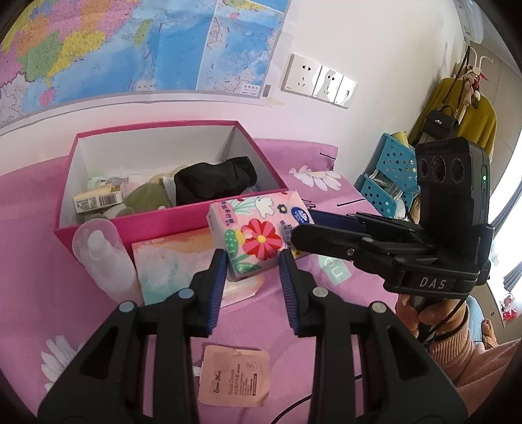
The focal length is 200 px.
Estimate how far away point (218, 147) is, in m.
0.359
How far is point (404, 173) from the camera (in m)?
0.626
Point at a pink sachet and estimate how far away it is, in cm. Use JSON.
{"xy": [233, 375], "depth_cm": 14.6}
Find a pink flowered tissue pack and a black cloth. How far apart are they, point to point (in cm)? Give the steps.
Pink flowered tissue pack: at (258, 228), depth ~ 12.8 cm
Black cloth: at (212, 183), depth ~ 20.7 cm
Difference in the image plane ~ 6.0 cm
Depth difference = 20.7 - 12.8 = 7.9 cm
Total distance = sqrt(difference in the image plane**2 + depth difference**2) = sqrt(6.0**2 + 7.9**2) = 9.9 cm
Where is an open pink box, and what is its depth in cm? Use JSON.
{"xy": [170, 222], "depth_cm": 19.1}
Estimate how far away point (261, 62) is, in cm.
29.9
